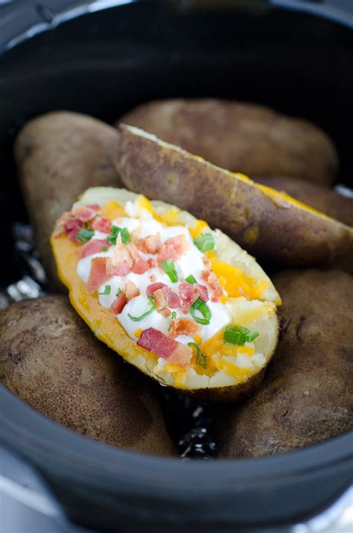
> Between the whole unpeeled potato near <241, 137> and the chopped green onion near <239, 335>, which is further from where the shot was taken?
The whole unpeeled potato
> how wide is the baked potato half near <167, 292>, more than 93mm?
No
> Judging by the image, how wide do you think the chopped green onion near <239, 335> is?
Approximately 8mm
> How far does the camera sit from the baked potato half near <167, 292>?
Approximately 367mm
